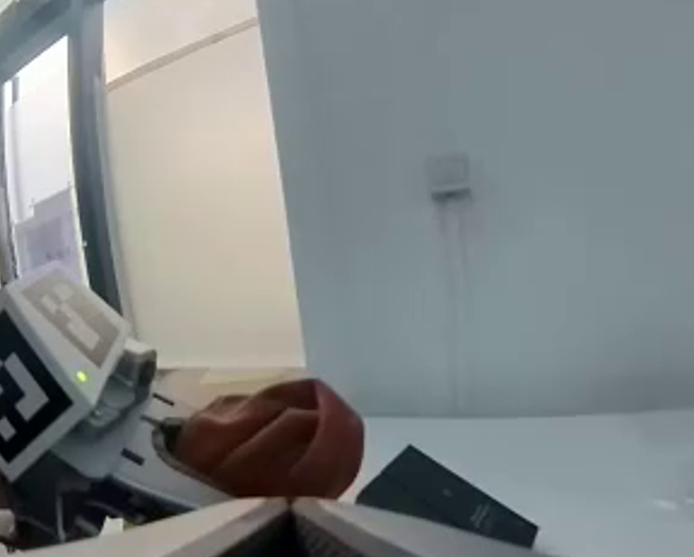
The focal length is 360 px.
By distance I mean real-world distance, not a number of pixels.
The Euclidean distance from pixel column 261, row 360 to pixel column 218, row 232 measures 469 millimetres.
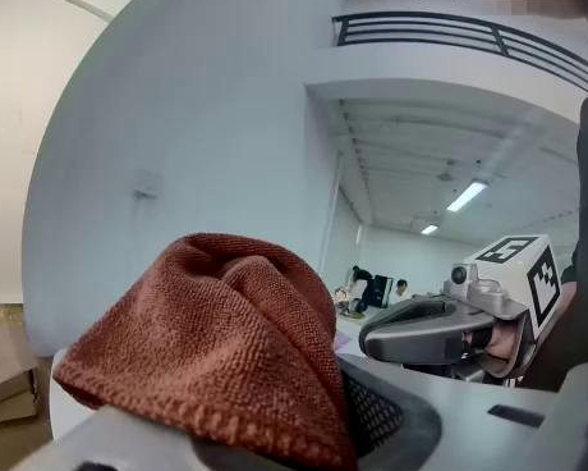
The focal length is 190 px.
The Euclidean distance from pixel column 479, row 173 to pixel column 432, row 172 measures 603 millimetres.
